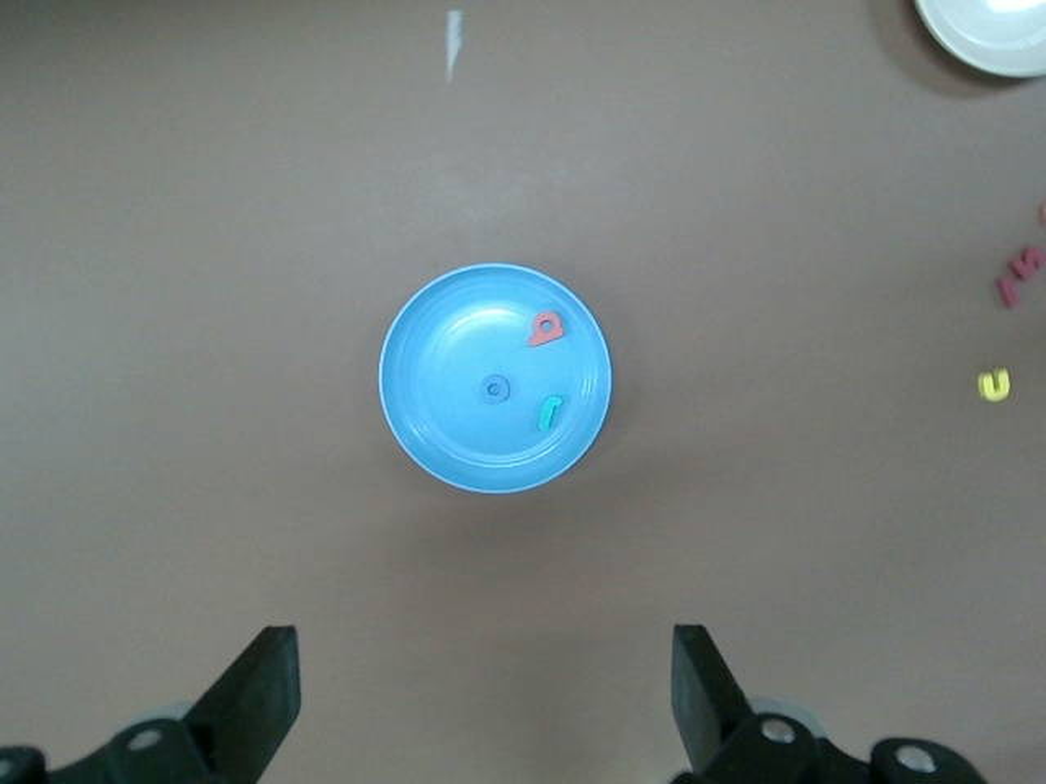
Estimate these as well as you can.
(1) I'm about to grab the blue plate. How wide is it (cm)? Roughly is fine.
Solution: About 20 cm
